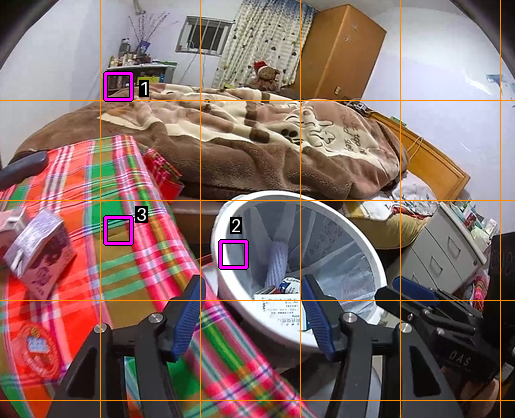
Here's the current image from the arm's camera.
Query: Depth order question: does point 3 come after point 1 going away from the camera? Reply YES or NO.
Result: NO
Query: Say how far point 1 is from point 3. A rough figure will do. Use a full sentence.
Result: The direct distance between point 1 and point 3 works out to 2312 millimeters.
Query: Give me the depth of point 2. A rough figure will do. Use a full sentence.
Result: Seen from the camera, point 2 lies at a depth of 255 millimeters.
